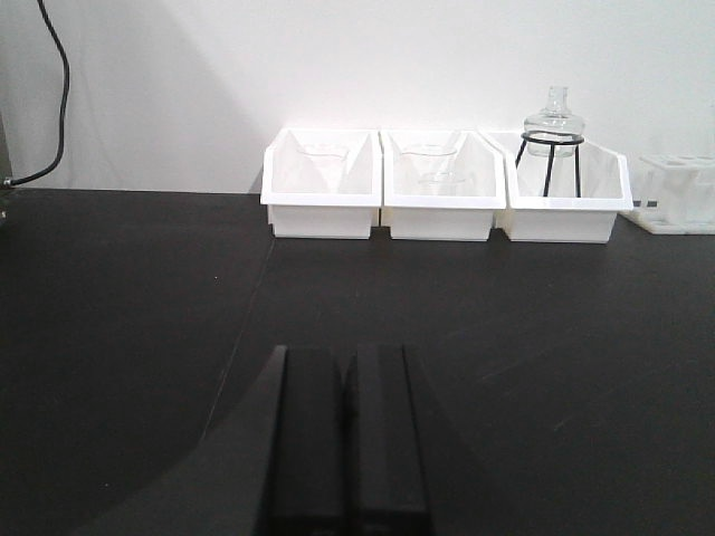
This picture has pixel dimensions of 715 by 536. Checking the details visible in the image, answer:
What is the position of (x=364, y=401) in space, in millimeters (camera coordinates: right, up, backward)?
(4, -27, -94)

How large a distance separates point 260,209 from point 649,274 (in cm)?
51.0

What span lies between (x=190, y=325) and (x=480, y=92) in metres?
0.57

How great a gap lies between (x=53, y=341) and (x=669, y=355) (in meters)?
0.52

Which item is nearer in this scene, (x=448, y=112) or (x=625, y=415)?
(x=625, y=415)

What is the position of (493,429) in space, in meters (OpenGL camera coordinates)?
(0.103, -0.126, -0.380)

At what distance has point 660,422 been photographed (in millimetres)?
390

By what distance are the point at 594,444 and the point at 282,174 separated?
1.616 ft

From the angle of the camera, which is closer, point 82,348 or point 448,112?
point 82,348

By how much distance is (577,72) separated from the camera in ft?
2.73

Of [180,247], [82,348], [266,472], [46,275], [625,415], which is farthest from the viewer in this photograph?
[180,247]

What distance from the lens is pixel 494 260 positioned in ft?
2.14

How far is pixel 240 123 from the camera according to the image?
2.804 ft

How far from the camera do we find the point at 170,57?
2.682ft

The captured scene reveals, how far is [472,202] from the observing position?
67.5 cm

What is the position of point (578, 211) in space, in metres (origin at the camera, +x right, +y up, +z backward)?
(0.289, 0.040, -0.683)

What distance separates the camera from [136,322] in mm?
505

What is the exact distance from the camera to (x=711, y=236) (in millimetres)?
753

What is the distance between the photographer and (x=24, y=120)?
847 millimetres

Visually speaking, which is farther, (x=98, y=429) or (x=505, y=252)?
(x=505, y=252)

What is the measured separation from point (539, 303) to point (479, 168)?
251 millimetres

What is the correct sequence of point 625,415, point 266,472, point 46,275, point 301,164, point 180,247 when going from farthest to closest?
1. point 301,164
2. point 180,247
3. point 46,275
4. point 625,415
5. point 266,472

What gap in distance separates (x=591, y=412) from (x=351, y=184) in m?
0.51
